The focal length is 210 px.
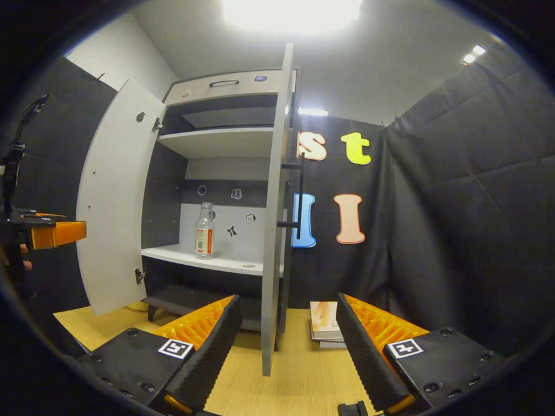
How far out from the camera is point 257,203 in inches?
30.78

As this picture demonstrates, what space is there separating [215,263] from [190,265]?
0.076m

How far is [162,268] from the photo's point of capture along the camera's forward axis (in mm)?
677

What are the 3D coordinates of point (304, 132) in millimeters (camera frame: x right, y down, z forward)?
(157, -524, 1126)

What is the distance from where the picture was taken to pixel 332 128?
1174mm

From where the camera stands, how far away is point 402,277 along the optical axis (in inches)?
33.16

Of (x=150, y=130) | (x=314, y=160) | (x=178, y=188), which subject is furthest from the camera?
(x=314, y=160)

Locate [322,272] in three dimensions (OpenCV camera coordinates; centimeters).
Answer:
(23.3, 37.8, 96.1)

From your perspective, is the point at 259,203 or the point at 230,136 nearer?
the point at 230,136

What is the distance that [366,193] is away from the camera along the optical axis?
1.081 m

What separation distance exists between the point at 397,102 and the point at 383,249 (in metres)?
1.321

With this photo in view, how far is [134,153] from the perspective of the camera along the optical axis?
1.587 feet

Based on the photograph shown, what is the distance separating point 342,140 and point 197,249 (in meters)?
1.091

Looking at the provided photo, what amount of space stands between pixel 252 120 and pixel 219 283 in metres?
0.808

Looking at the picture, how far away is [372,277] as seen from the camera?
0.978 m

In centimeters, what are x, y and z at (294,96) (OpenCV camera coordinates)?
(4.9, -40.4, 53.8)

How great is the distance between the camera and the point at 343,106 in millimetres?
1289

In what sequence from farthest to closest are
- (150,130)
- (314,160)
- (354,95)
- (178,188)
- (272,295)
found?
(354,95) → (314,160) → (178,188) → (150,130) → (272,295)

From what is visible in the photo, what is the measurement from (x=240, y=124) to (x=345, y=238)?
2.727ft

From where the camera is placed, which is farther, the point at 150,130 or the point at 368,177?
the point at 368,177

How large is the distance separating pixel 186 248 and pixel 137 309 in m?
0.401

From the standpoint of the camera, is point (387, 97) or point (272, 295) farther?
point (387, 97)

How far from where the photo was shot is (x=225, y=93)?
572 mm
